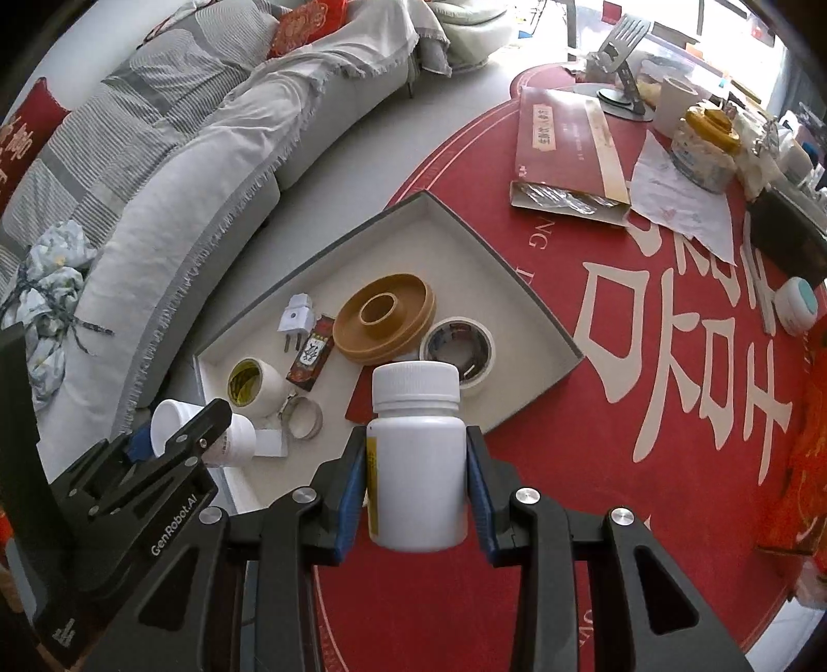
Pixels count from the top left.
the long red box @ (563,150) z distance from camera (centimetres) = 27.6
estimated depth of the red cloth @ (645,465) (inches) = 7.2
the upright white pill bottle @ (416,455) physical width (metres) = 0.032
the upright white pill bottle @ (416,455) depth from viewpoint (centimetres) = 9.5
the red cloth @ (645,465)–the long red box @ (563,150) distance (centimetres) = 32.4
